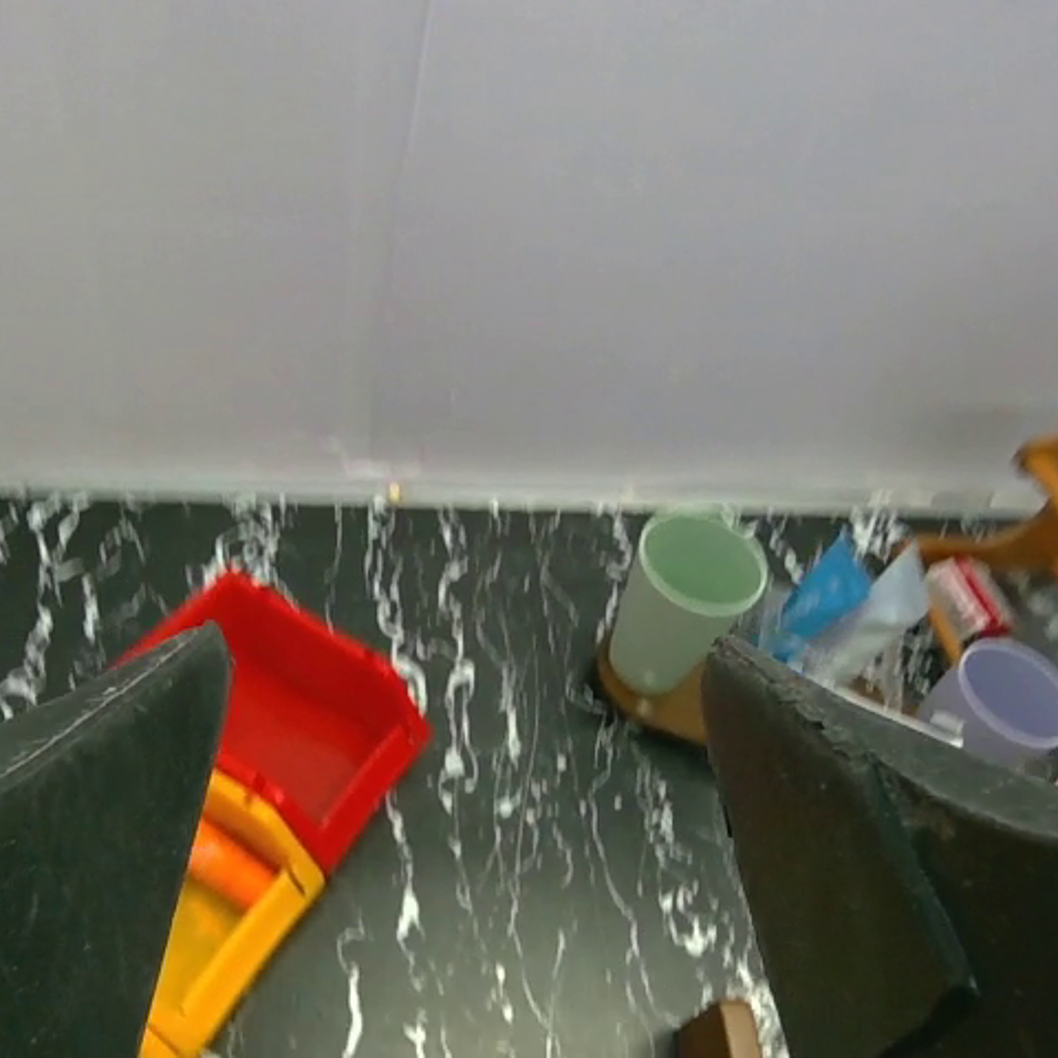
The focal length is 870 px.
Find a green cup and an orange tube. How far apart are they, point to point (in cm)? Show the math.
Green cup: pixel (699, 574), depth ≈ 62.3 cm
Orange tube: pixel (219, 860), depth ≈ 52.0 cm
Gap in the image plane ≈ 35.9 cm
Depth gap = 62.3 - 52.0 = 10.3 cm
Total distance = sqrt(gap in the image plane^2 + depth gap^2) = sqrt(35.9^2 + 10.3^2) = 37.3 cm
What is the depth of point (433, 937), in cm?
54.5
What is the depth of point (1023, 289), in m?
0.73
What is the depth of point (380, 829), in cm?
58.5
